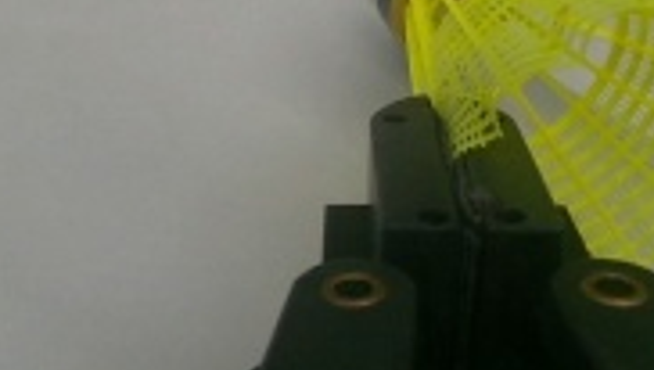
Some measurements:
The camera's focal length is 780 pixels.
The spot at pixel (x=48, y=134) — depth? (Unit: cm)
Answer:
From the viewpoint of this photo, the spot at pixel (x=48, y=134) is 15 cm away.
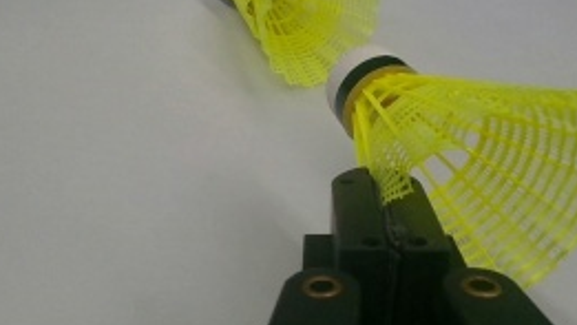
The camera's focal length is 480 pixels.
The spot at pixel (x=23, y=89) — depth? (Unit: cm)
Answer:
From the viewpoint of this photo, the spot at pixel (x=23, y=89) is 22 cm away.
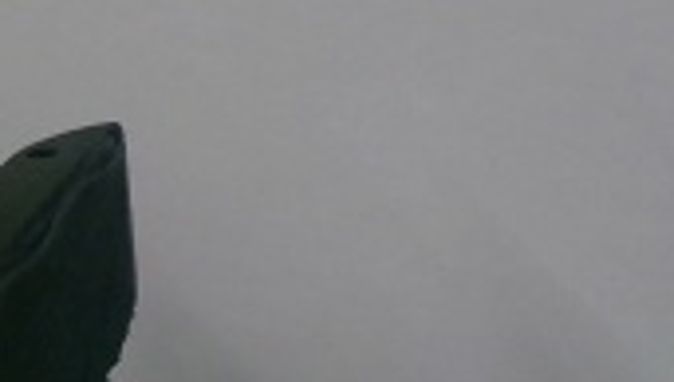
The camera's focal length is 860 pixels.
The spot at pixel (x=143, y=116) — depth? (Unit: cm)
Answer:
From the viewpoint of this photo, the spot at pixel (x=143, y=116) is 17 cm away.
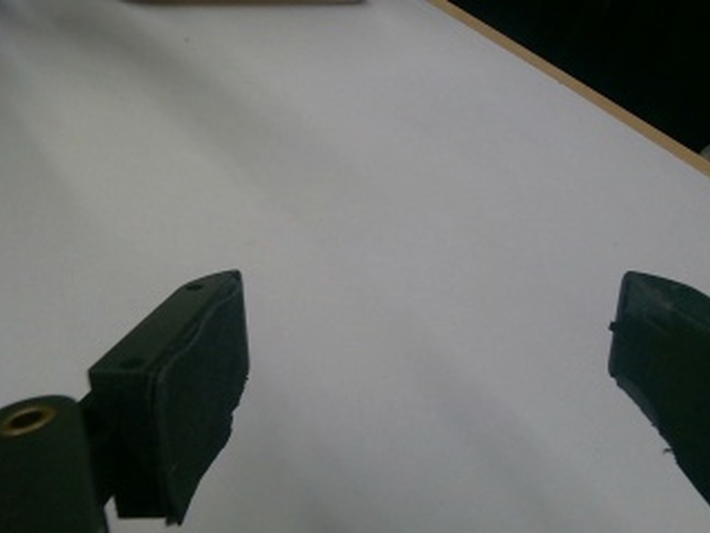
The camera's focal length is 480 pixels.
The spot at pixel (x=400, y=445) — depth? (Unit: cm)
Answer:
From the viewpoint of this photo, the spot at pixel (x=400, y=445) is 16 cm away.
